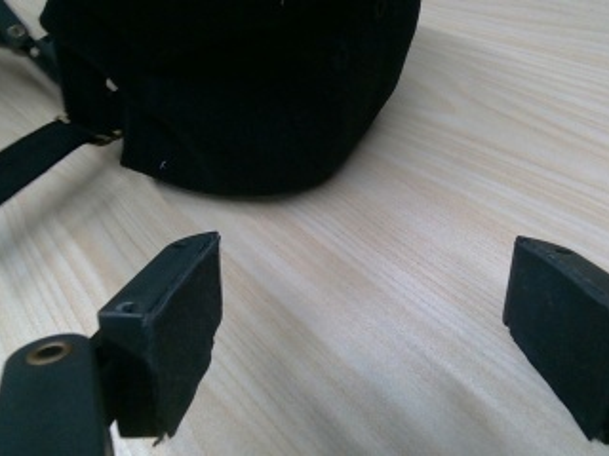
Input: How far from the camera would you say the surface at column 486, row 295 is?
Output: 13.9 cm
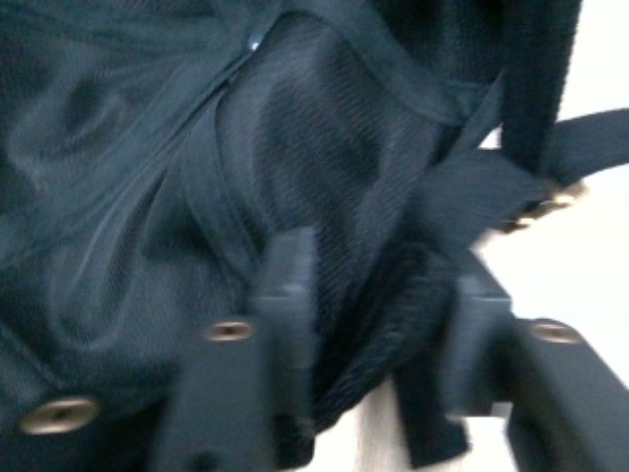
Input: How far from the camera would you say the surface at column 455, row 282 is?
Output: 7.7 cm
